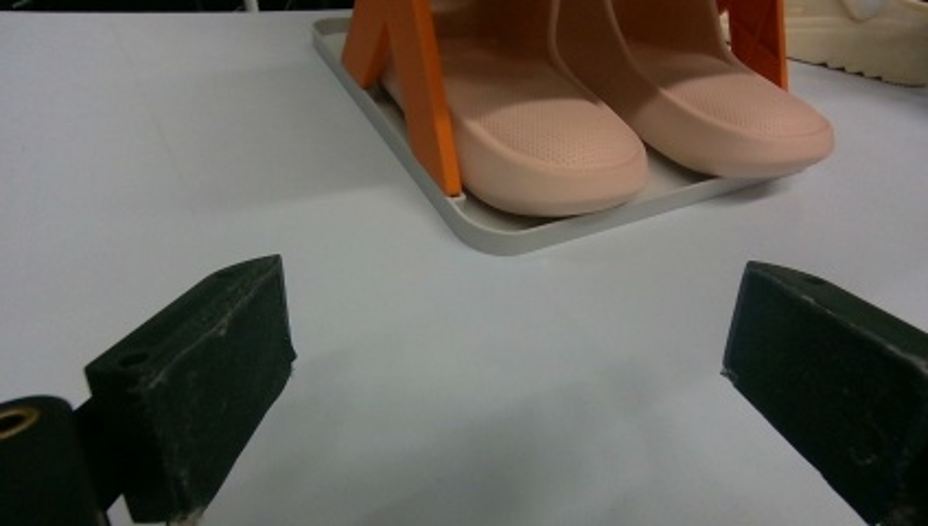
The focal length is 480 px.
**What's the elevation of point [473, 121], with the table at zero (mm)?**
Its height is 35 mm.

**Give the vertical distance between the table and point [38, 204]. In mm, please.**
Its height is 0 mm.

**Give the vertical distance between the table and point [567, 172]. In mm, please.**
Its height is 33 mm.

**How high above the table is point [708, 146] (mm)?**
Its height is 26 mm.

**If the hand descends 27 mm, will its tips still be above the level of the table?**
yes

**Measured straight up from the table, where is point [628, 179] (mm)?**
It's 28 mm up.

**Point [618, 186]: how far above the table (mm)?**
Its height is 27 mm.

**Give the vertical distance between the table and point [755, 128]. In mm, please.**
It's 38 mm up.

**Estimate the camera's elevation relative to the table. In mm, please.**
The camera is at 131 mm.

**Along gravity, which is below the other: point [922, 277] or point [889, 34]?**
It's point [922, 277].

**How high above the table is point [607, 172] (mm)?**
Its height is 32 mm.

